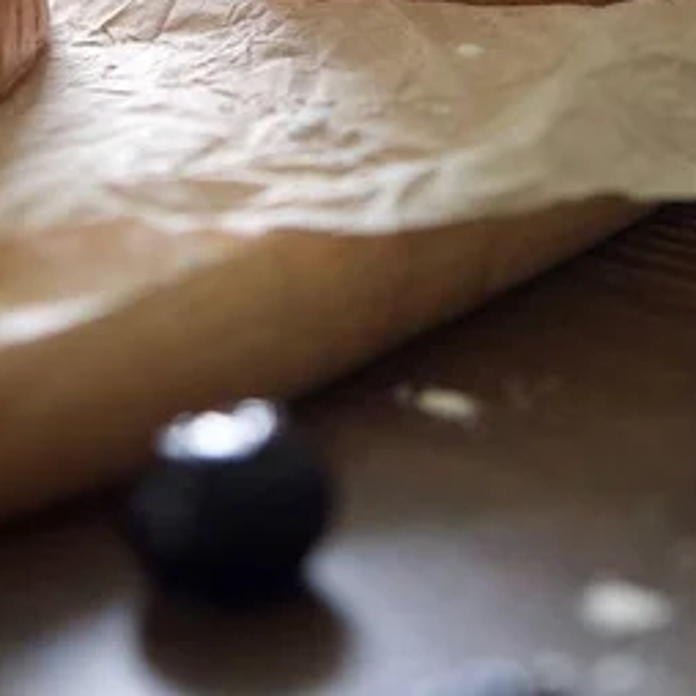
(1) Planning a pinch grasp on the loose blueberry on table at (228, 505): how wide is it?
Solution: About 1.3 cm.
(2) What's the depth to the loose blueberry on table at (228, 505)?
Solution: About 24.5 cm.
